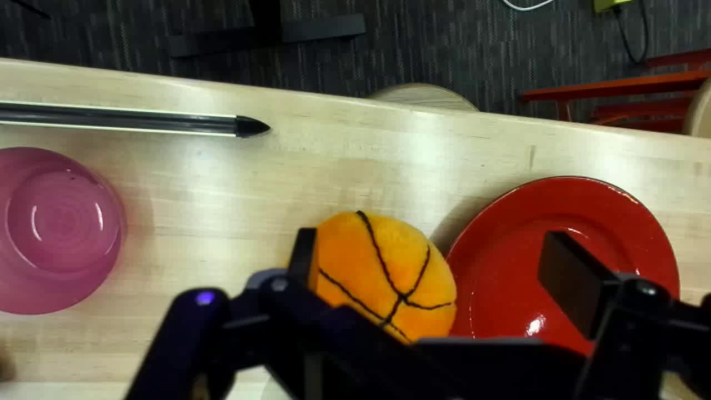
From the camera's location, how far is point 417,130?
0.367 metres

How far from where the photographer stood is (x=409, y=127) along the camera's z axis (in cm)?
36.5

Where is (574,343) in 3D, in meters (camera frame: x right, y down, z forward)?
(0.219, 0.143, 0.411)

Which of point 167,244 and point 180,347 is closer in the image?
point 180,347

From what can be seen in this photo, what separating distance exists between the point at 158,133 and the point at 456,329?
31.1 cm

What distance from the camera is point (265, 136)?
0.347 metres

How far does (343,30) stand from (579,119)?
863mm

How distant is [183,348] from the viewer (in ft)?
0.288

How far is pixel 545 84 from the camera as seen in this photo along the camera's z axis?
138.1 cm

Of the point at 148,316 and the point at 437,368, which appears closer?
the point at 437,368

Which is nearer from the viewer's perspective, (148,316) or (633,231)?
(148,316)

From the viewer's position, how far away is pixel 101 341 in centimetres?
34.5

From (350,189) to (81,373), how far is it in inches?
10.85

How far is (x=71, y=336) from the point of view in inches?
13.40

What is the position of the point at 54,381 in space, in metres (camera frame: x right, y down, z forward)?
(-0.253, 0.151, 0.341)

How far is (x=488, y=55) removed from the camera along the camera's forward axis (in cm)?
133.6

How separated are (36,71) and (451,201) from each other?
0.355m

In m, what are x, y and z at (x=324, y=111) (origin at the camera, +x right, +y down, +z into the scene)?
(-0.028, -0.077, 0.352)

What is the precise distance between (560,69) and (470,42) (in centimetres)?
33.4

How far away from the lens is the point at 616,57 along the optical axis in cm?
141.4

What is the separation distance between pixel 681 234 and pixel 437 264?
303 millimetres

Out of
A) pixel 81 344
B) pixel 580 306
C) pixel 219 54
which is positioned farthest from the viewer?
pixel 219 54

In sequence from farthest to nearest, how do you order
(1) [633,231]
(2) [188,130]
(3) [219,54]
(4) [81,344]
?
(3) [219,54] → (1) [633,231] → (4) [81,344] → (2) [188,130]
